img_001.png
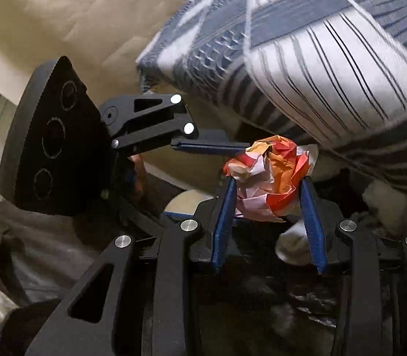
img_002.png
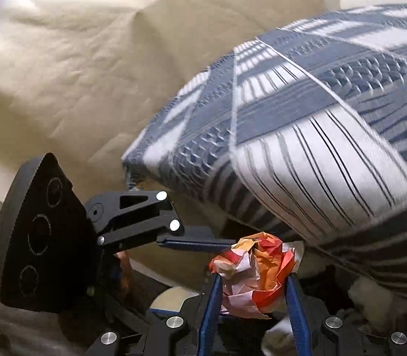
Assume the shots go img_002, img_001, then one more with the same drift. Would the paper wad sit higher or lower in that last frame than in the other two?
Higher
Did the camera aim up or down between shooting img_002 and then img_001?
Down
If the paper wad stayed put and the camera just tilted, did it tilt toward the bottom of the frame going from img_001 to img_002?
No
